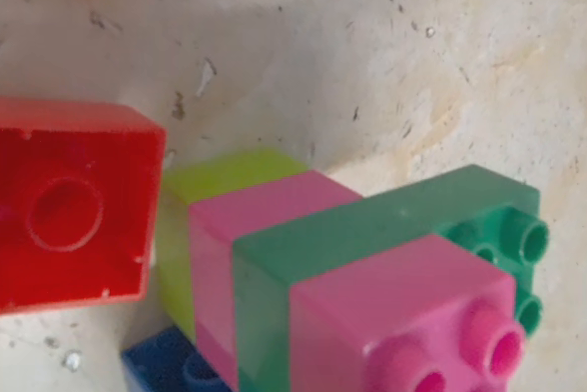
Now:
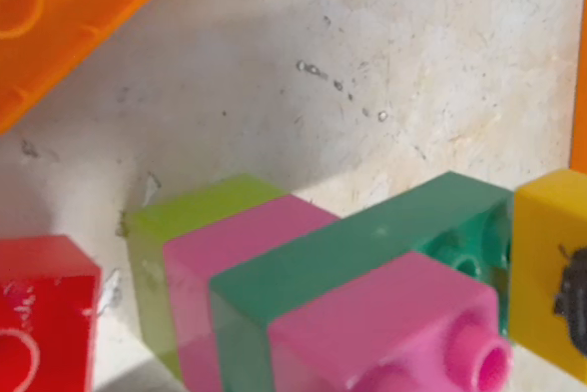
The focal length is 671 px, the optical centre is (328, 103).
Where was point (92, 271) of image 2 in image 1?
[157, 131]
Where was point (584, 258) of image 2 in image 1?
moved
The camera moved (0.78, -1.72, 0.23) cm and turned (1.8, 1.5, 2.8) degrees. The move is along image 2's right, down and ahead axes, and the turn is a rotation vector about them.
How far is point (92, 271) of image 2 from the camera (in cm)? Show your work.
In image 1: (157, 131)
Lens distortion: small, but non-square pixels can throw off triangulation
Depth: about 11.7 cm
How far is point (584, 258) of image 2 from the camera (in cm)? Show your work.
In image 1: it moved, so can't triangulate
Depth: about 11.2 cm
